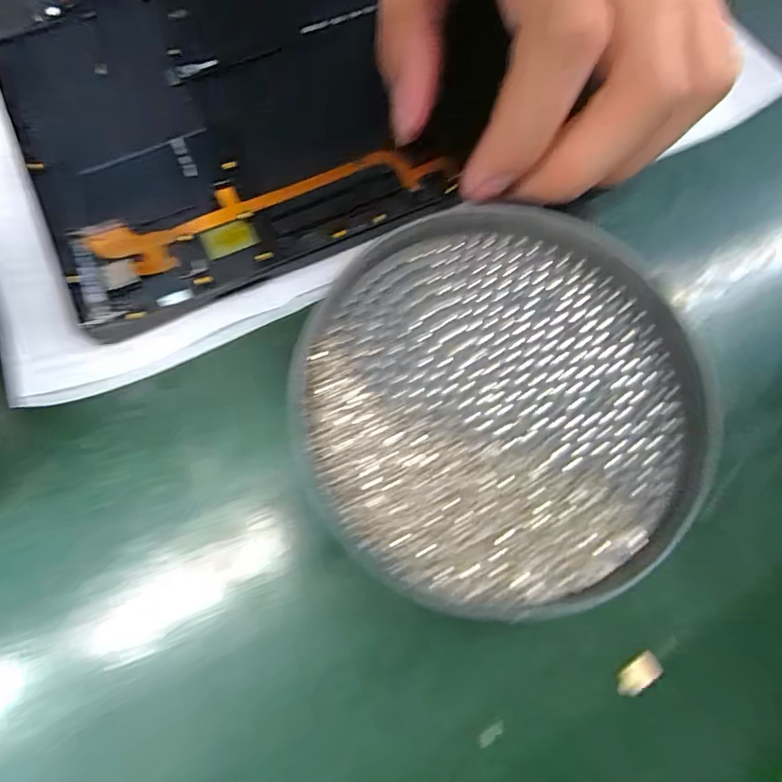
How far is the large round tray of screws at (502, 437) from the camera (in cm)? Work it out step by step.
Edge pixels: (289, 413), (716, 413)
Real span ≈ 12.6 cm
Apparent span = 716 - 289 = 427 px
Focal length ≈ 450 px
Distance = focal length · real span / apparent span = 450 · 12.6 / 427 = 13.3 cm
